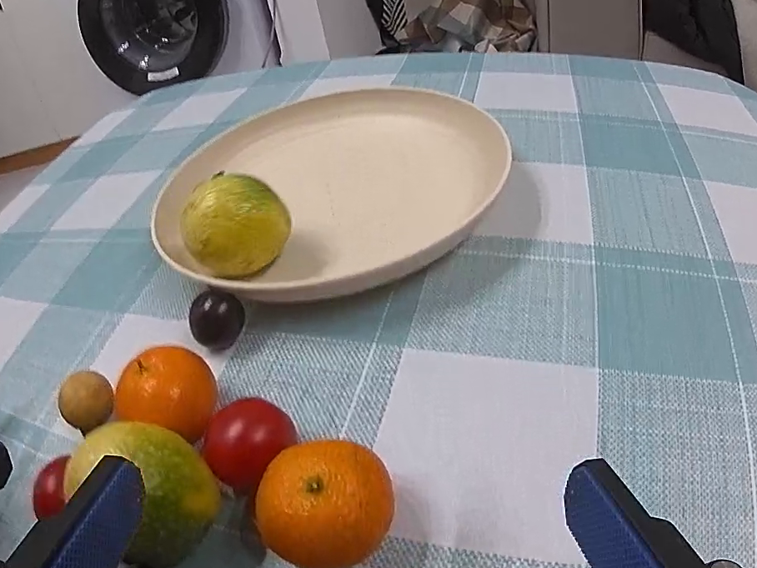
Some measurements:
Would the yellow-green fruit at pixel (236, 223) be left of centre in a horizontally flipped copy of this image?
no
If a level laser beam moves downward across the image from its top, which of the yellow-green fruit at pixel (236, 223) or the red tomato at pixel (240, 440) does it cross first?
the yellow-green fruit
Facing the same way as the lens, would the yellow-green fruit at pixel (236, 223) be off to your left or right?
left
